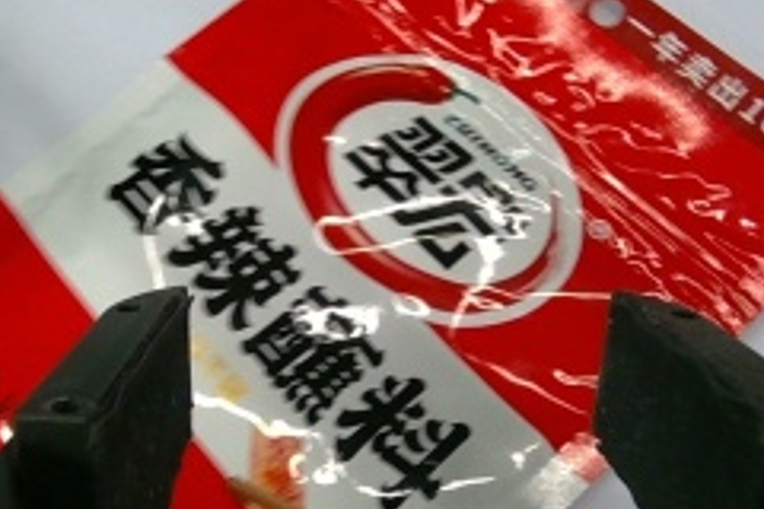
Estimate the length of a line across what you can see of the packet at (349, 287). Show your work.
Real size ≈ 15.4 cm
Edge pixels: (143, 81), (566, 504)
Apparent size = √((566 - 143)² + (504 - 81)²) = 598 px
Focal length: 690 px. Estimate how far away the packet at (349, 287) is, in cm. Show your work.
Depth = focal length × real size / apparent size = 690 × 15.4 / 598 = 17.8 cm
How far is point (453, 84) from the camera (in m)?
0.187
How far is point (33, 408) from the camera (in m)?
0.068
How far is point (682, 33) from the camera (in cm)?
17.9
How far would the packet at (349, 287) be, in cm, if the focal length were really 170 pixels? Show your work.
Depth = focal length × real size / apparent size = 170 × 15.4 / 598 = 4.4 cm
